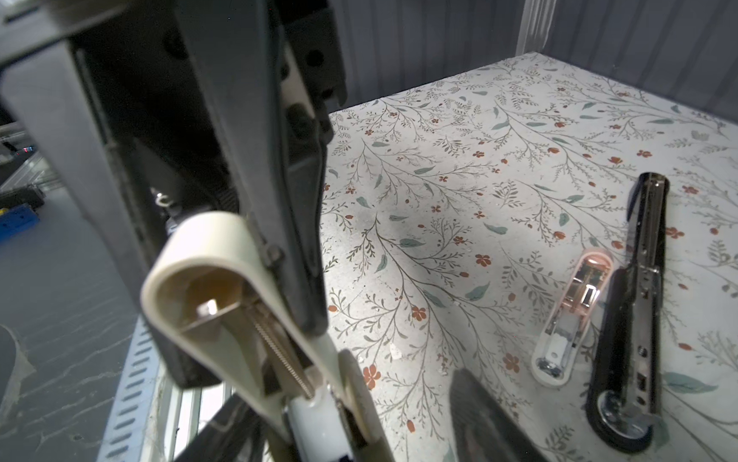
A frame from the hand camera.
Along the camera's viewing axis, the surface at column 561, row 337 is 243 mm out.
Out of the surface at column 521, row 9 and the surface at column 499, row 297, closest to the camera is the surface at column 499, row 297.
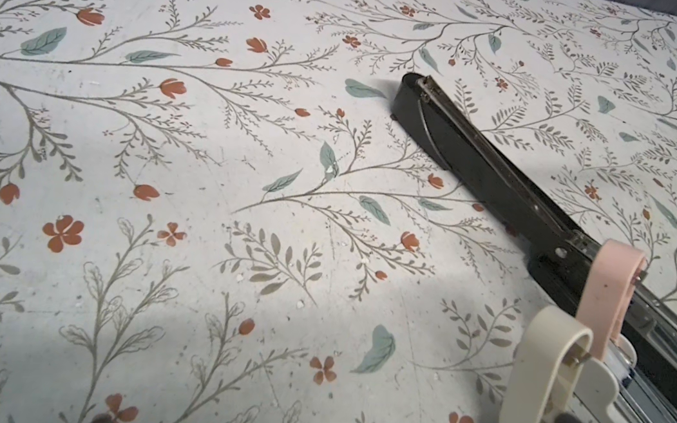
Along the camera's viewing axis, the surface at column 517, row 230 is 270 mm out.
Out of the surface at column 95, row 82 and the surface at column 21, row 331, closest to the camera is the surface at column 21, row 331.
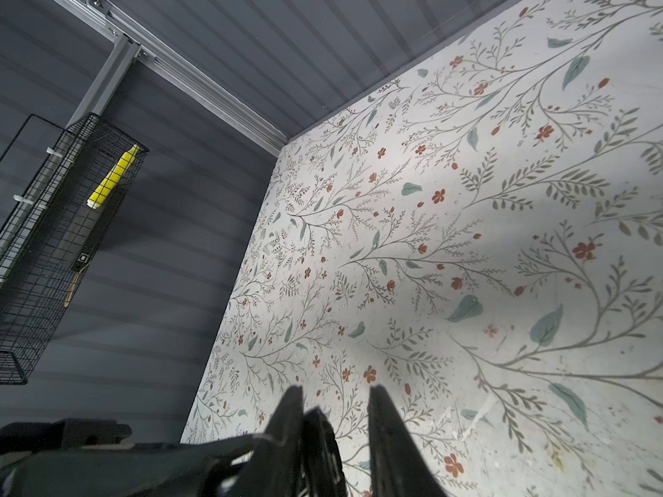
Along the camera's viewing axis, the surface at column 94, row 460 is 105 mm out.
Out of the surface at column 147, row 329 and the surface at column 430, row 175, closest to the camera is the surface at column 430, row 175.
